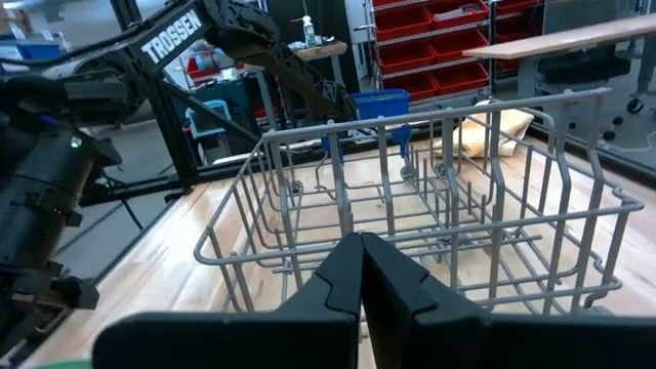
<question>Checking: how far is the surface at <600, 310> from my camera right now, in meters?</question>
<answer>About 0.264 meters from the camera.</answer>
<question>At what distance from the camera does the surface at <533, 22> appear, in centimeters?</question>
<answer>About 389.1 centimeters from the camera.</answer>
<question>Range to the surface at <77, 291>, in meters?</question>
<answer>Somewhere near 0.289 meters.</answer>
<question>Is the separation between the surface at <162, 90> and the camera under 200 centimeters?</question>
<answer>yes</answer>
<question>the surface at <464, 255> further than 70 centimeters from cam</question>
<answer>no</answer>
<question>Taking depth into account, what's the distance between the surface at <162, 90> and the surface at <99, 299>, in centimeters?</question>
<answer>That's roughly 44.5 centimeters.</answer>
